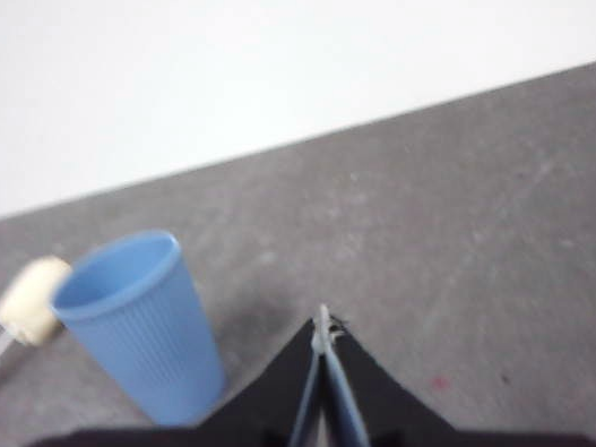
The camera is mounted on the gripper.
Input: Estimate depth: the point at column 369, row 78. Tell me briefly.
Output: Close to 71.3 cm.
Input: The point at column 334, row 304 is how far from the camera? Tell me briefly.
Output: Depth: 40.0 cm.
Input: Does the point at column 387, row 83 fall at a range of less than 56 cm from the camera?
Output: nope
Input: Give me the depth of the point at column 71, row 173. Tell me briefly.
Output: Around 86.4 cm.
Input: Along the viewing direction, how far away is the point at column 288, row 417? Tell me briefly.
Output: Close to 8.2 cm.
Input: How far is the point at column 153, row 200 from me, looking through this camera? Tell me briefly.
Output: I'd say 76.8 cm.
